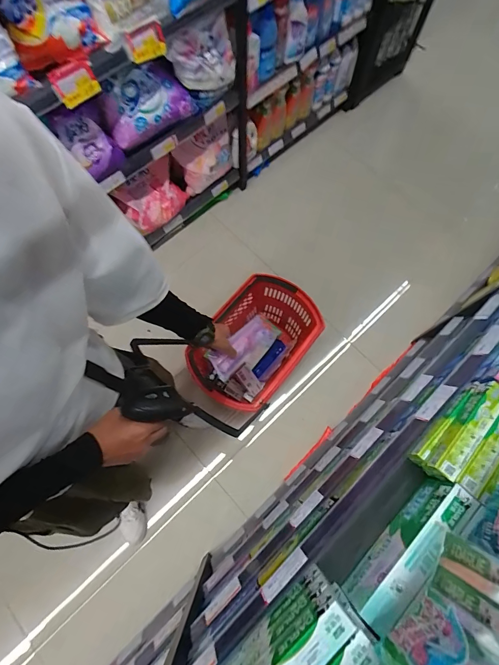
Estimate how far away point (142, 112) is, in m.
1.058
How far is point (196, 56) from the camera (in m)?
1.067
